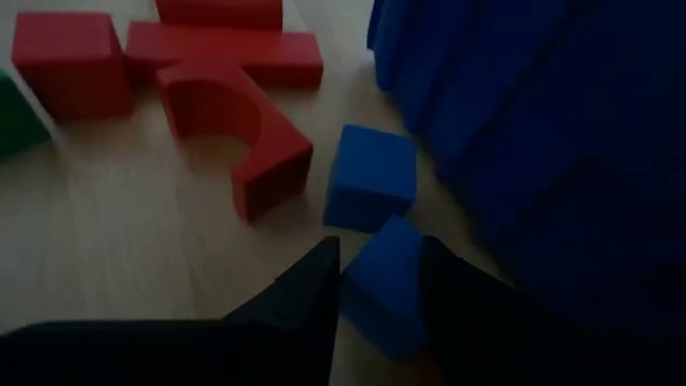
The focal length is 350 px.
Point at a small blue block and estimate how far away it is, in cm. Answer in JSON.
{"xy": [382, 281], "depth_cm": 10.5}
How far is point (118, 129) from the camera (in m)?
0.14
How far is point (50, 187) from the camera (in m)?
0.12
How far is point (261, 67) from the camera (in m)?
0.16
